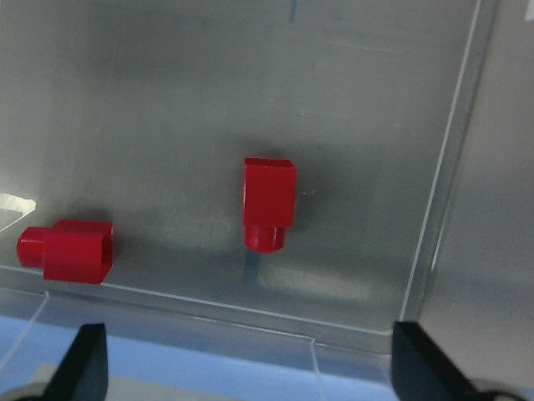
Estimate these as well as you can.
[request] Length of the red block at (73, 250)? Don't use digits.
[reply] Six centimetres.
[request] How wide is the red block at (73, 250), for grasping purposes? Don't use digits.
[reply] Four centimetres.
